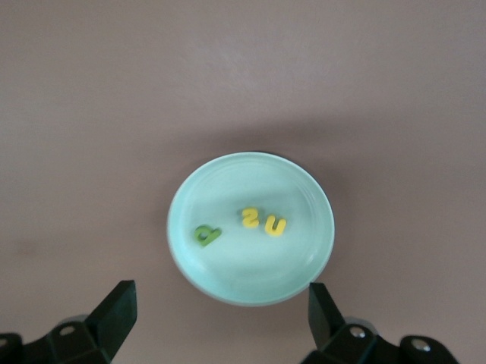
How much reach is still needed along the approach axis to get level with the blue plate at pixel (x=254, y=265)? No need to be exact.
Along where the gripper points, the separation between its tips and the blue plate at pixel (x=254, y=265) is 8 inches.
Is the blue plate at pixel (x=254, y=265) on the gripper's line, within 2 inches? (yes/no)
no
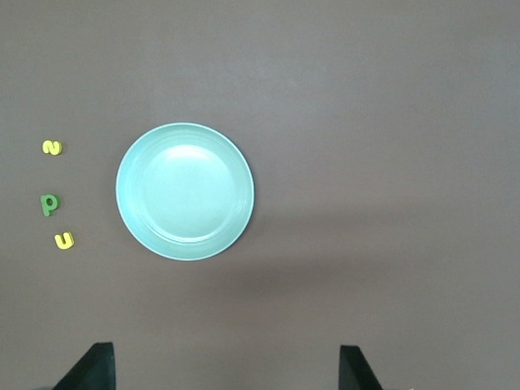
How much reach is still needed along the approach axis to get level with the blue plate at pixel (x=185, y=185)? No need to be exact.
Along where the gripper points, the separation between its tips and the blue plate at pixel (x=185, y=185) is 16 inches.
